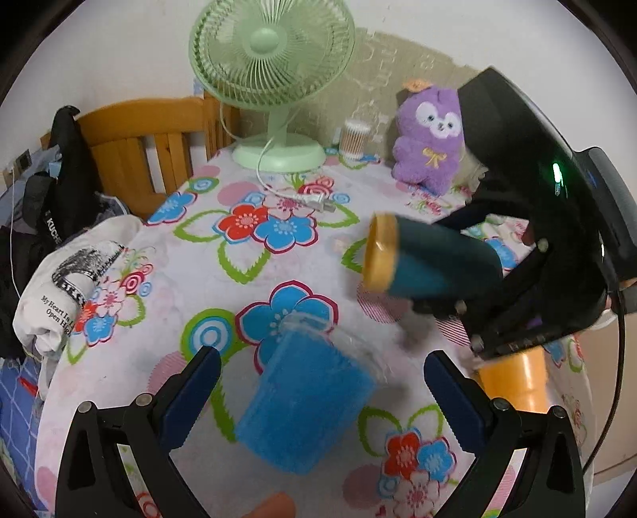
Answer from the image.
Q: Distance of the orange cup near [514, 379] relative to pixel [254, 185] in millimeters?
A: They're about 377 mm apart.
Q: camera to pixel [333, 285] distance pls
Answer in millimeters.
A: 234 mm from the camera.
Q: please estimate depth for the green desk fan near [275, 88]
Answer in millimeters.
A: Close to 242 mm.
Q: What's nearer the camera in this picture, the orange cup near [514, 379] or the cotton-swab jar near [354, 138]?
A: The orange cup, I think.
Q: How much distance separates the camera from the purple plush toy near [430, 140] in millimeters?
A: About 346 mm.
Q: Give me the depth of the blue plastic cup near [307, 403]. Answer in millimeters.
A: About 112 mm from the camera.
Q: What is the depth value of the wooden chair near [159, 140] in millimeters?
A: Maybe 438 mm.
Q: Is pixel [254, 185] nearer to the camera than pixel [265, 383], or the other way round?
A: Pixel [265, 383] sits closer.
